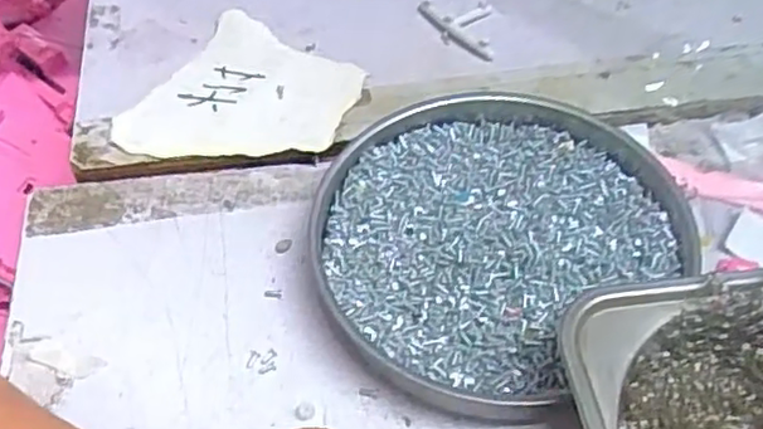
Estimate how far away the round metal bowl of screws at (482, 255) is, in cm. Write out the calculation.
Opposite edges: (371, 366), (621, 129)
Physical size ≈ 13.2 cm
Size in pixels = √((621 - 371)² + (366 - 129)²) = 344 px
Focal length ≈ 800 px
Depth = focal length × physical size / size in pixels = 800 × 13.2 / 344 = 30.7 cm
